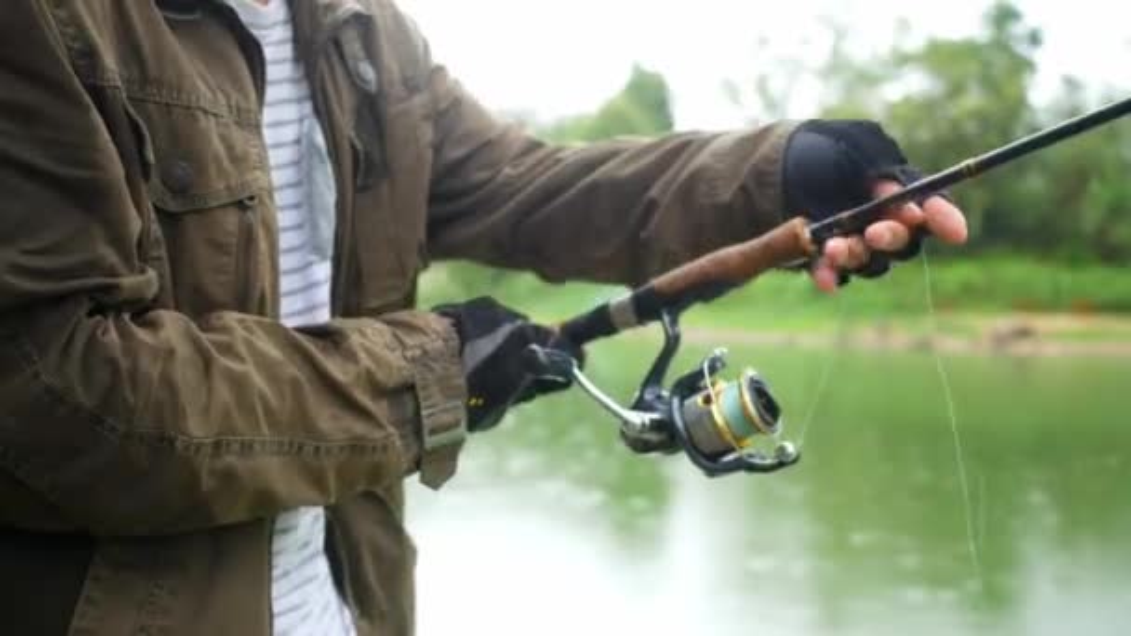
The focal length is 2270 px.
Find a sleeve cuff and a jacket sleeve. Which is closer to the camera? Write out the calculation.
Sleeve cuff: at (439, 408), depth ≈ 171.9 cm
Jacket sleeve: at (594, 194), depth ≈ 196.1 cm
Depths: 171.9 < 196.1
Answer: sleeve cuff
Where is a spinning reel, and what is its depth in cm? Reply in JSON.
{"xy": [691, 411], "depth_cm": 182.5}
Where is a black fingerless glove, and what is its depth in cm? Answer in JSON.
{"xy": [845, 175], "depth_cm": 186.8}
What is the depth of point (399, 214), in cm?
188.7
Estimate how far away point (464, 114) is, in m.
2.010
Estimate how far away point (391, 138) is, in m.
1.881
